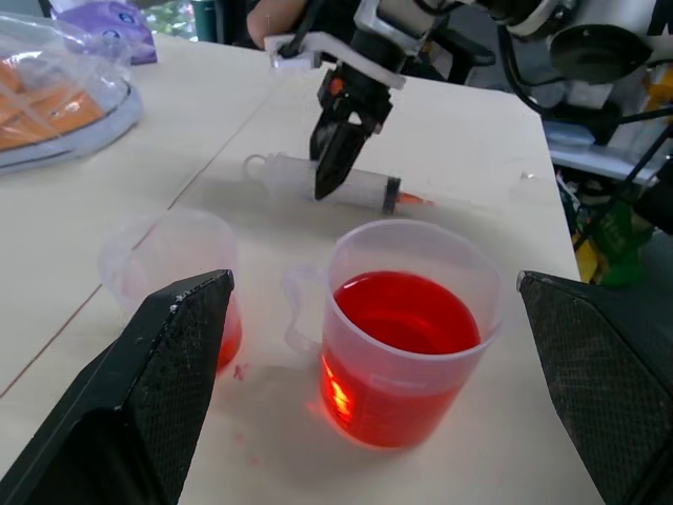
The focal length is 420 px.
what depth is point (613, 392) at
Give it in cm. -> 6.7 centimetres
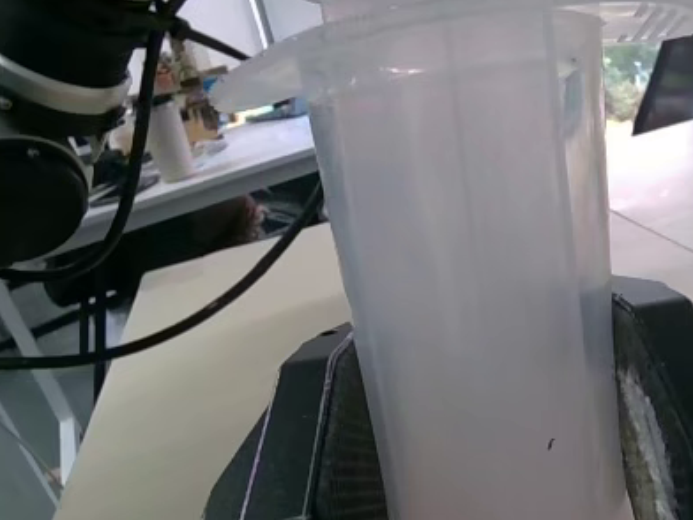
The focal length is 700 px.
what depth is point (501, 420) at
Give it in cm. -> 7.8 centimetres
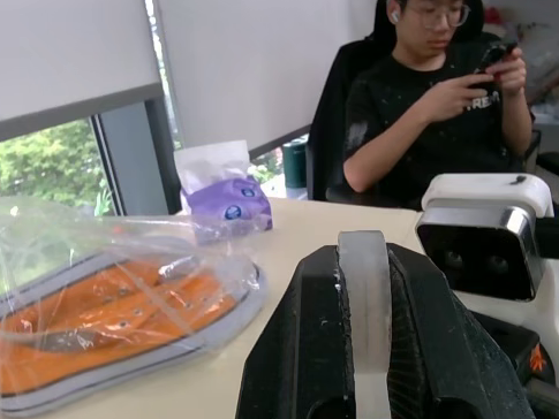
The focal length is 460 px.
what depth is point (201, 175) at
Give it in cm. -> 63.3 centimetres
